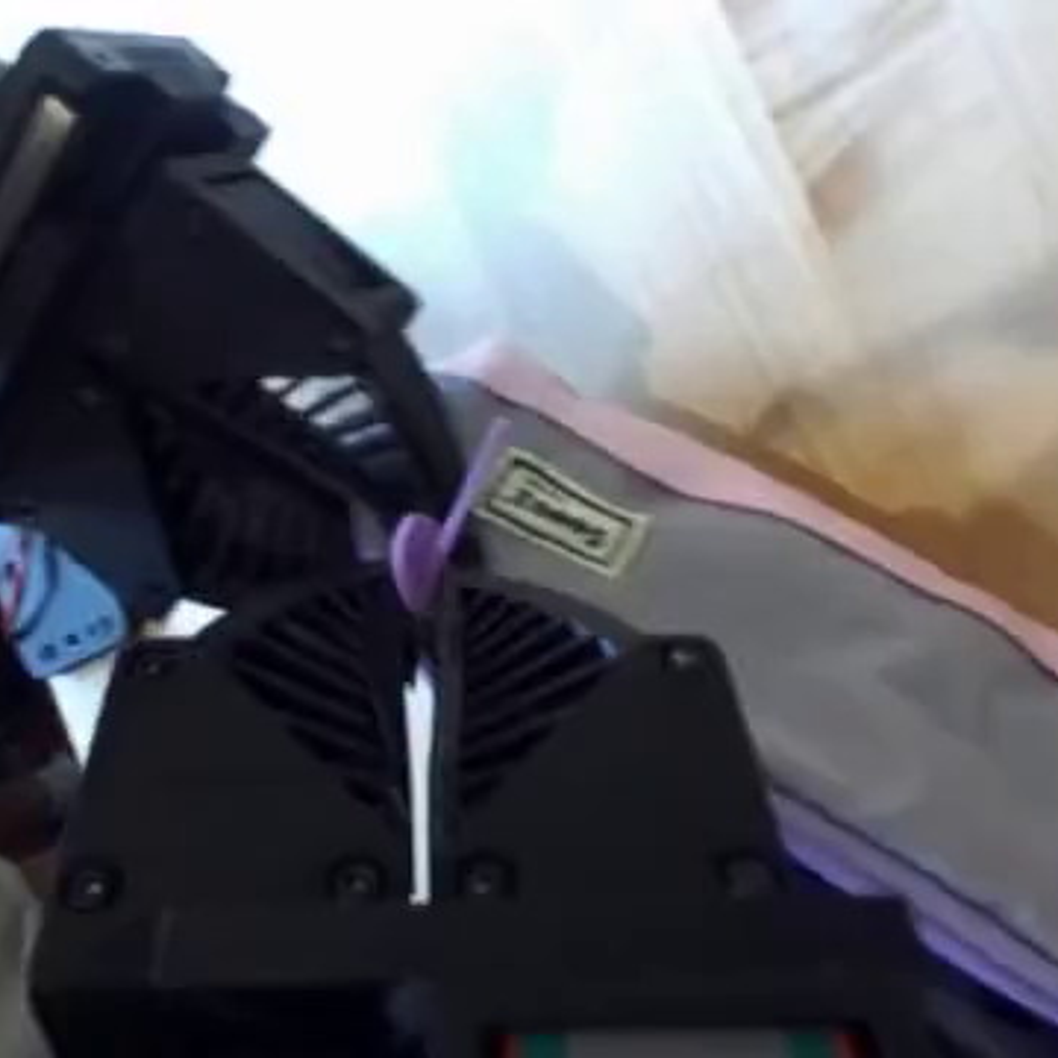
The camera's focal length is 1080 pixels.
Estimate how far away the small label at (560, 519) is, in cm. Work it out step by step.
True span ≈ 1.7 cm
Opposite edges: (546, 548), (578, 485)
Span in pixels = √((578 − 546)² + (548 − 485)²) = 71 px
Depth = focal length × true span / span in pixels = 1080 × 1.7 / 71 = 25.9 cm
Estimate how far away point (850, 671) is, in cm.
23.4
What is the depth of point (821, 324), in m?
0.286
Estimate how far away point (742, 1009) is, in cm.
9.4
